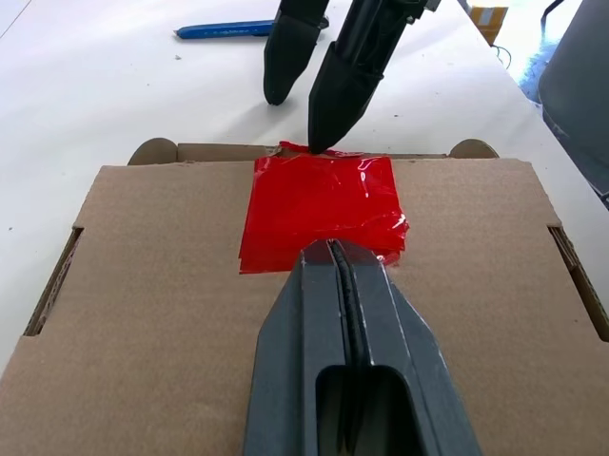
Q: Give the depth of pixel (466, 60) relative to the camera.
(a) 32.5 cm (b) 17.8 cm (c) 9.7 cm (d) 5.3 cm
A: a
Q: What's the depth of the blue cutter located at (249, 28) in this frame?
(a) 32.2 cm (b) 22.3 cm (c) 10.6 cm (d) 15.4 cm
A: a
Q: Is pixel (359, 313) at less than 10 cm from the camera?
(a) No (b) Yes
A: b
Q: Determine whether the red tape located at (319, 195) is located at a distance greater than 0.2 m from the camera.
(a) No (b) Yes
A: a
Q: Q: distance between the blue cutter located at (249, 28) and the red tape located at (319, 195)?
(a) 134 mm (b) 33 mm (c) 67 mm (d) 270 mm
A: d
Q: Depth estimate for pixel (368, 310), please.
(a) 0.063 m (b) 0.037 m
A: a
